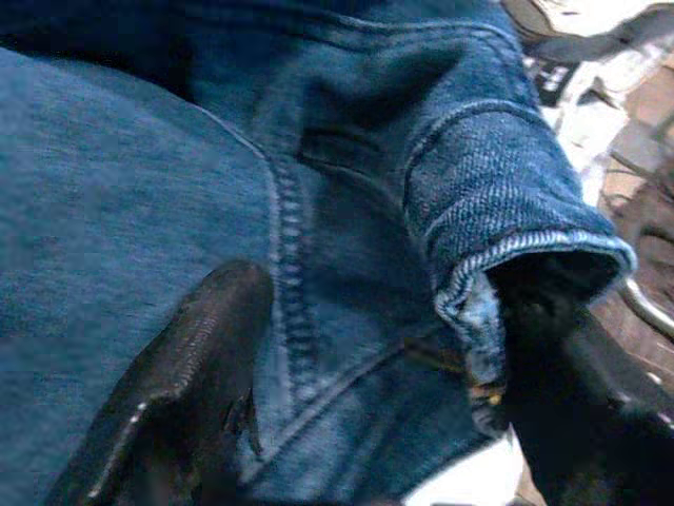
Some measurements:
In terms of distance to the camera, which is greater: the point at x=251, y=189 or the point at x=213, y=404?
point at x=251, y=189
Tell me how far into the scene the point at x=243, y=166 sits, measured from the camera. (in millimetres) Leave out the unit.
128
Which is the more distant of the point at x=232, y=381 and the point at x=392, y=448?
point at x=392, y=448
